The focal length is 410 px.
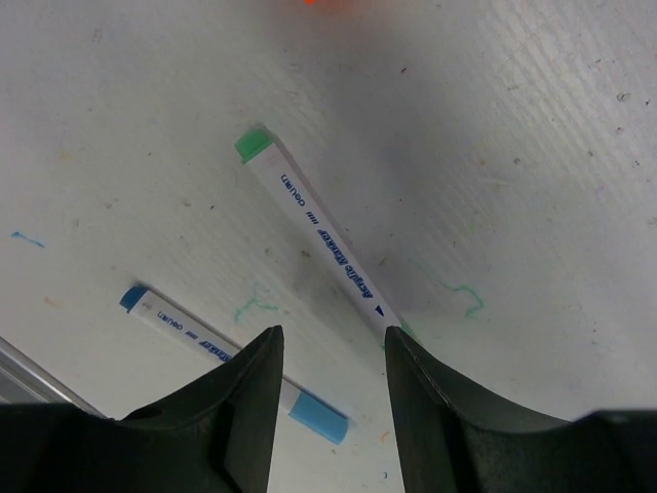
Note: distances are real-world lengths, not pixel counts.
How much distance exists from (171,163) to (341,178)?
0.064 m

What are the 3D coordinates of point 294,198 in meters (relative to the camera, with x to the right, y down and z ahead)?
(-0.015, -0.019, 0.138)

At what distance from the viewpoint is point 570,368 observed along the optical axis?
0.160 metres

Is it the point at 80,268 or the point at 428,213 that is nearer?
the point at 428,213

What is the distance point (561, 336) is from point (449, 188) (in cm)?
7.5

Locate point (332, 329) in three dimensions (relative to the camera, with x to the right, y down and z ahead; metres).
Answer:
(-0.002, 0.033, 0.174)

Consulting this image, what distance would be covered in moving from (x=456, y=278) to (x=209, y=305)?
0.108 meters

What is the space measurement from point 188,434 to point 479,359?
13.4 centimetres

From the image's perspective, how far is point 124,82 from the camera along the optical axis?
5.42 inches

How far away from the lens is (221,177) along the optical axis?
0.148 meters

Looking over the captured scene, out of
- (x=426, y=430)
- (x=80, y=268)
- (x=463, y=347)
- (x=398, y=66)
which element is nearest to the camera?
(x=426, y=430)

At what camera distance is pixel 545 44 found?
0.108 metres

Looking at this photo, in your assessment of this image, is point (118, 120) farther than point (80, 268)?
No

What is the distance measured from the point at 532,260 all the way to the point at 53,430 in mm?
141

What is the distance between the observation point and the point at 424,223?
141 millimetres

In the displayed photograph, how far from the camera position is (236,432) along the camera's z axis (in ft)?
0.275

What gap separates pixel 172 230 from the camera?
0.542ft

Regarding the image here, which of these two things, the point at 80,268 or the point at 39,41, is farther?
the point at 80,268

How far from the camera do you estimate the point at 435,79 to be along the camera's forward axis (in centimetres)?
11.8

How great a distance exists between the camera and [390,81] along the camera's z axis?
0.121 m

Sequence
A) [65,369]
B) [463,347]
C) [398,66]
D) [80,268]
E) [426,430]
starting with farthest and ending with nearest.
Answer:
1. [65,369]
2. [80,268]
3. [463,347]
4. [398,66]
5. [426,430]

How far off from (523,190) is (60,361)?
0.252 meters

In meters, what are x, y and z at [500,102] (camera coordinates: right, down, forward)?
(0.048, -0.044, 0.118)
